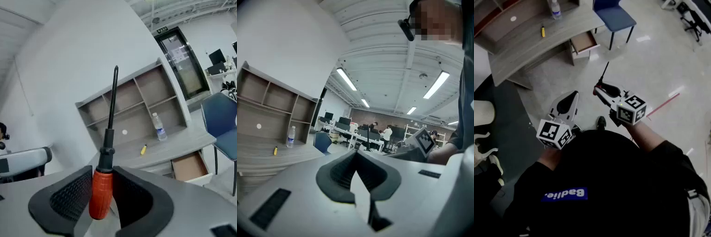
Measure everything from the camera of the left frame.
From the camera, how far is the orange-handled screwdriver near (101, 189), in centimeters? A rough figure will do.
About 10 cm
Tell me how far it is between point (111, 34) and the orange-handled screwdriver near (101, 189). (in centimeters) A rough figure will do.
About 116 cm
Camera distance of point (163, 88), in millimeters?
About 872 mm
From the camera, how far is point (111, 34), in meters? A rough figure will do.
About 0.84 m
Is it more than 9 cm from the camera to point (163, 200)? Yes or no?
No
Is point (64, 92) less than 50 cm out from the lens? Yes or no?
No
